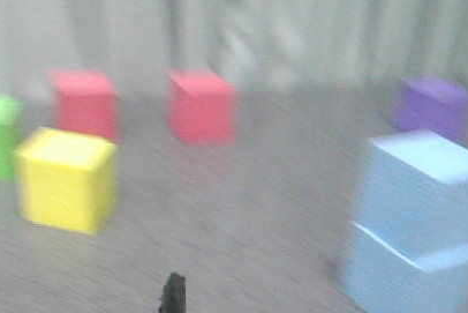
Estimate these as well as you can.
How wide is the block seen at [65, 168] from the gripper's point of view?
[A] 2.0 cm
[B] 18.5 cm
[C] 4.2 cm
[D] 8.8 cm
D
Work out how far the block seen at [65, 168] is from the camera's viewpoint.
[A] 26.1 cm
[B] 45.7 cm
B
